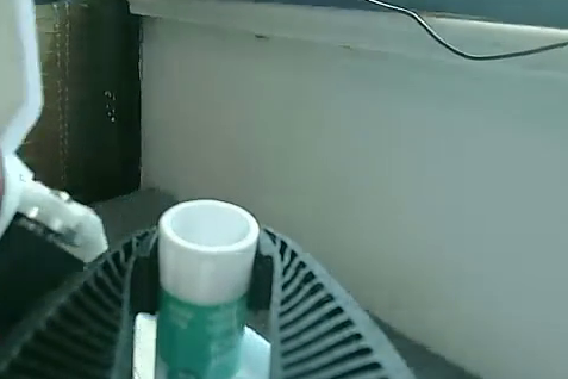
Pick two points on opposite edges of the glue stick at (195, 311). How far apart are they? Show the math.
Real size ≈ 1.9 cm
Edges: (158, 311), (245, 312)
Size in the image = √((245 - 158)² + (312 - 311)²) = 87 px
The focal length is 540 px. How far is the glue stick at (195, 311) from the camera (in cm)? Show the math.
Depth = focal length · real size / size in the image = 540 · 1.9 / 87 = 11.8 cm
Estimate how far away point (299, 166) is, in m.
0.51
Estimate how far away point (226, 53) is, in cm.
53.7
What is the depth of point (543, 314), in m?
0.38
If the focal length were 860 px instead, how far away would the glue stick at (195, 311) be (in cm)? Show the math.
Depth = focal length · real size / size in the image = 860 · 1.9 / 87 = 18.8 cm
